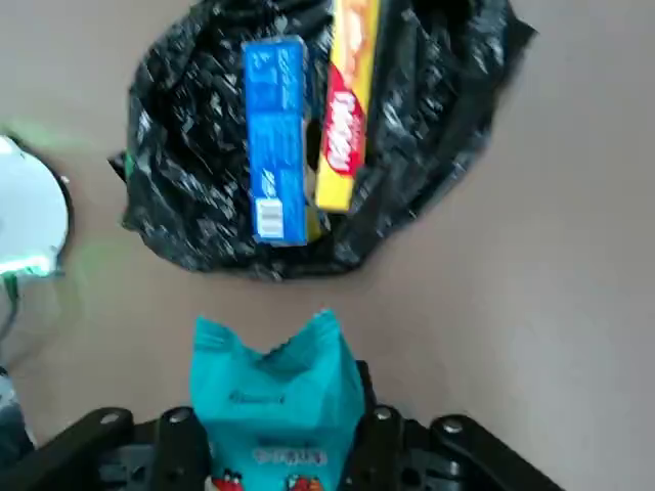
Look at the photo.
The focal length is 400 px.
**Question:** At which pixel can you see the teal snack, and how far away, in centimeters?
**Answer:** <275, 395>, 10.4 centimeters

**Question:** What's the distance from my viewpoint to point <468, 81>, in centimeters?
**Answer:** about 28.8 centimeters

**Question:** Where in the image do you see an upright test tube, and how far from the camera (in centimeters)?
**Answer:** I can't answer that: there isn't an upright test tube in the photo.

